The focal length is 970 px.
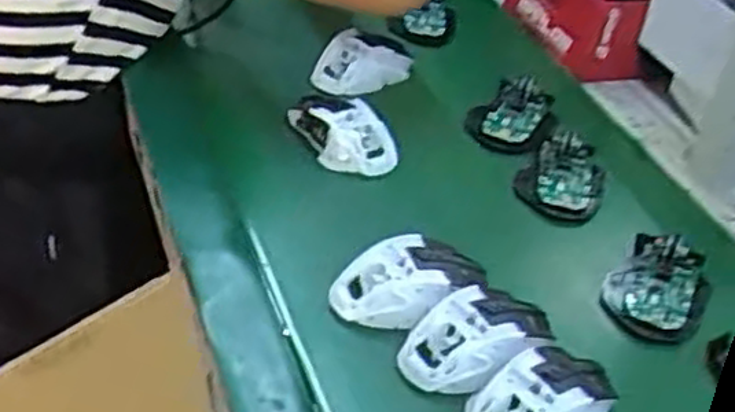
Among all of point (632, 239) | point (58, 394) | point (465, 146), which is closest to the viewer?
point (58, 394)

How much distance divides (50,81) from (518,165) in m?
0.419

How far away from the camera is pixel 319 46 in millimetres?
939

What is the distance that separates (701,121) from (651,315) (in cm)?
24.3

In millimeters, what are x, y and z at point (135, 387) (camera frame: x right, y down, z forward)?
(-122, 96, 511)

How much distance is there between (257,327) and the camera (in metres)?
0.653

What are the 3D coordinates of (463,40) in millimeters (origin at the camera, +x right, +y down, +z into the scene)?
(100, -172, 1011)

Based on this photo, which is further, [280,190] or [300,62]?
[300,62]

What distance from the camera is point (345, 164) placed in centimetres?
81.4

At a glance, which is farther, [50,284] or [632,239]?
[50,284]

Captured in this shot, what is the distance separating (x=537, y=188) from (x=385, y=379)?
0.256 meters

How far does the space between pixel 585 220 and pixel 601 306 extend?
0.312 feet

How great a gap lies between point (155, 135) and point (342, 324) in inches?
10.86

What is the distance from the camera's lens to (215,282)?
2.262 ft

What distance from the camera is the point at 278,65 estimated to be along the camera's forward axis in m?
0.983

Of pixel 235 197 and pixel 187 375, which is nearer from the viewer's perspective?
pixel 187 375

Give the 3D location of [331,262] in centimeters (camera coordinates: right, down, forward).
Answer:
(-2.8, 4.5, 76.8)

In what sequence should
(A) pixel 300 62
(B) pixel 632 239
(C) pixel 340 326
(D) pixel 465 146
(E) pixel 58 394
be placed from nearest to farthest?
(E) pixel 58 394
(C) pixel 340 326
(B) pixel 632 239
(D) pixel 465 146
(A) pixel 300 62

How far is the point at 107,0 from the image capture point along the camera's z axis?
85.0cm

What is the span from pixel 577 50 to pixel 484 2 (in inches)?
4.95

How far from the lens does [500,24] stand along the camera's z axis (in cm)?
105.3

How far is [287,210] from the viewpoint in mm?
790

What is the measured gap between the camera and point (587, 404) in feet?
1.968
